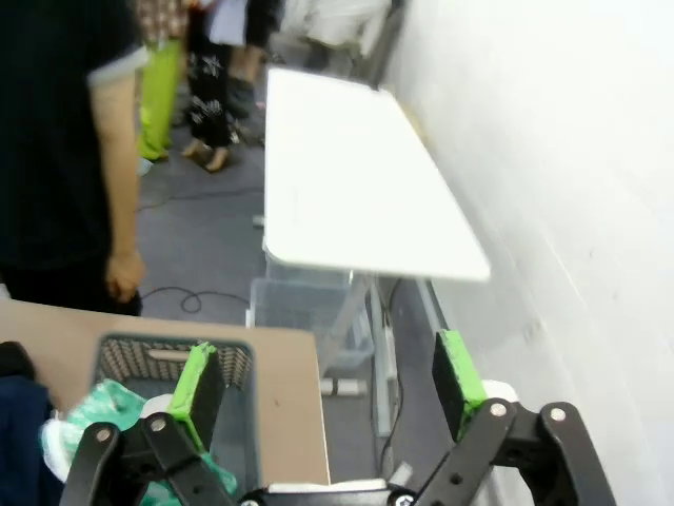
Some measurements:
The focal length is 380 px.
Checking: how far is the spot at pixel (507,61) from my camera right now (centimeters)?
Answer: 153.4 centimeters.
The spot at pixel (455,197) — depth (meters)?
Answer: 1.992 meters.
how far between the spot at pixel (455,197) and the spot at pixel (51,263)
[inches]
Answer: 73.3 inches.
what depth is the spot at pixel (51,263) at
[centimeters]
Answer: 62.5 centimeters.
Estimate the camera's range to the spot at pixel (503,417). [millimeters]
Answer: 84 millimeters.
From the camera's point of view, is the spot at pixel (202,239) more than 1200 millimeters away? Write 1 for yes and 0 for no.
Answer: 1
